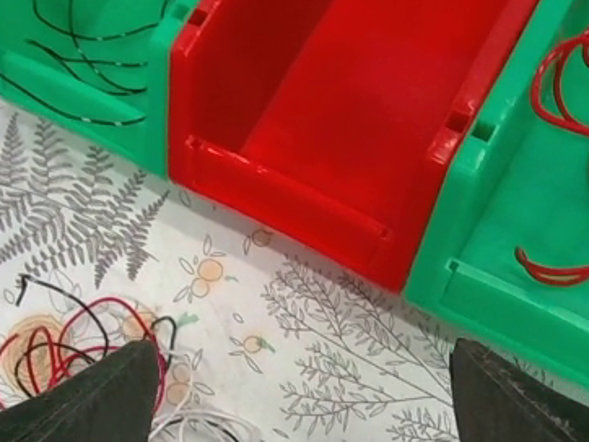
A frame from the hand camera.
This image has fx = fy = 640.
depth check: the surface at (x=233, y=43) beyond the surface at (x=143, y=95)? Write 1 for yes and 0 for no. 0
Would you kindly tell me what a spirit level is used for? A spirit level is used to check whether a surface is perfectly horizontal or vertical.
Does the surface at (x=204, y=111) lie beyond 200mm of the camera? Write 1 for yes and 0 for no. 1
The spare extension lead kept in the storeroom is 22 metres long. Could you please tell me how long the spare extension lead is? 22 metres.
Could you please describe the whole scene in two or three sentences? Several open plastic bins sit side by side on a pale surface printed with leaves, ferns and small orange fruits or flowers. Some of the bins hold thin cables or cords, and a loose tangle of them lies on the surface nearby. Two dark gripper fingers reach in from the bottom of the view.
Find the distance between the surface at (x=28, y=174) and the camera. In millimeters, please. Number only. 354
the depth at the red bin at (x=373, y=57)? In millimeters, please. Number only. 328
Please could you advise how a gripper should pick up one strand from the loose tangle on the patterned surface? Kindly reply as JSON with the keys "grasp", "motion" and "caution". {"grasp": "pinch one strand gently near a free end", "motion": "lift slowly so it can slide free of the others", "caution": "stop and loosen the tangle if other strands start to come along"}
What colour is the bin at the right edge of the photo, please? The bin at the right edge is green.
